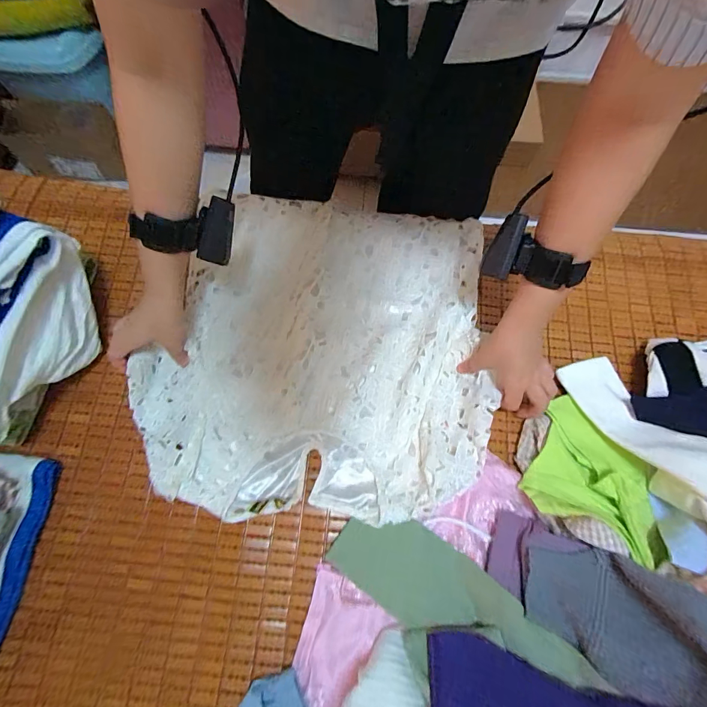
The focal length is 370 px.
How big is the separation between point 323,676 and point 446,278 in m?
0.506

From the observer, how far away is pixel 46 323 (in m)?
0.424

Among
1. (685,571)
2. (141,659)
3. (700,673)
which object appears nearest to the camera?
(700,673)

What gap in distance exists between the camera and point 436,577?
424mm

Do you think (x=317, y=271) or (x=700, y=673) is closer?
(x=700, y=673)

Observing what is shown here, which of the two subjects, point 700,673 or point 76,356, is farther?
point 76,356

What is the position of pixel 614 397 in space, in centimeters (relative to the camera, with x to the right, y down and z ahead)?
(34.3, 5.8, 48.2)

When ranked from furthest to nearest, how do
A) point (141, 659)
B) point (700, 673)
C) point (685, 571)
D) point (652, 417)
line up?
1. point (652, 417)
2. point (141, 659)
3. point (685, 571)
4. point (700, 673)

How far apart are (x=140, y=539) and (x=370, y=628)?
0.946 feet

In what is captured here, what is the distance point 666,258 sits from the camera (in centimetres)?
57.2

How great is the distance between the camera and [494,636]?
38.0 centimetres

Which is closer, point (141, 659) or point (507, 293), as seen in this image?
point (141, 659)

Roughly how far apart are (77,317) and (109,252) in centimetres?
14.9

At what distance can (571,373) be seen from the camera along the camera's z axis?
1.640 feet

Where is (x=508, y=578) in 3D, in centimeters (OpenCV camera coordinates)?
(17.0, 24.8, 40.6)

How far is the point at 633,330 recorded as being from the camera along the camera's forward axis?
534mm

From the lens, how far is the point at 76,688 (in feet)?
1.300

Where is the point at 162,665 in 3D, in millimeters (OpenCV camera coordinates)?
(-207, 339, 401)

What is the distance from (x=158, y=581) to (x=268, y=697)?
0.172 meters

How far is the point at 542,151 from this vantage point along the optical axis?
3.403ft

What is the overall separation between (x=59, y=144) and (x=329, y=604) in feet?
5.325

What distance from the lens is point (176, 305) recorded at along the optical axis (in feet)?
1.386

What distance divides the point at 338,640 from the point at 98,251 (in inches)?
24.30
